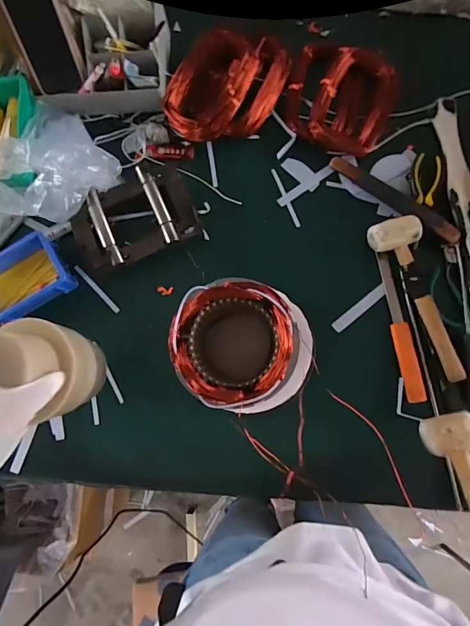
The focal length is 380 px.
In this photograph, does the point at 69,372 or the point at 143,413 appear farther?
the point at 143,413

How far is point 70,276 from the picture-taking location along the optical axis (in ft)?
2.00

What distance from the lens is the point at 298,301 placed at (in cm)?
60.2

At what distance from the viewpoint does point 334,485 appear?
536 millimetres

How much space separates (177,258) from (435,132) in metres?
0.47

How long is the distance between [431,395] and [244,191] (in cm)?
43.5

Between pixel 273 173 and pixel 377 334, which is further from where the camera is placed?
pixel 273 173

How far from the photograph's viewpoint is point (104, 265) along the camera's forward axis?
0.60 meters

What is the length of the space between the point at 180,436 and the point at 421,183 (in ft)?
1.84

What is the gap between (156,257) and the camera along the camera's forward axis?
0.61 metres

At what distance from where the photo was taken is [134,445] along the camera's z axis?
1.956 ft

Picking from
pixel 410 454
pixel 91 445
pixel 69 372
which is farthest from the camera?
pixel 91 445

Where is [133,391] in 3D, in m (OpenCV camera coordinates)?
(-0.163, 0.126, 0.602)

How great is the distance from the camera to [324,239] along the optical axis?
2.035ft

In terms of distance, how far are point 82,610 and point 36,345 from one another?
4.333 ft

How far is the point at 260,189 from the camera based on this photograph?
2.081 feet

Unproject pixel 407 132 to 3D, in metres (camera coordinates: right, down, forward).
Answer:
(0.293, -0.308, 0.638)

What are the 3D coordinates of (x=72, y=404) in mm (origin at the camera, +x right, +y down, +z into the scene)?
(-181, 102, 417)

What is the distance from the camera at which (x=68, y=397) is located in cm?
40.3

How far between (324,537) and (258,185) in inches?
20.33

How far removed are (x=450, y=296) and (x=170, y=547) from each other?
1201 mm

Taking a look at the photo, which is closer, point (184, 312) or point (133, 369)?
point (184, 312)

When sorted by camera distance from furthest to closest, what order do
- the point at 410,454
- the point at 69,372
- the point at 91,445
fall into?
the point at 91,445, the point at 410,454, the point at 69,372
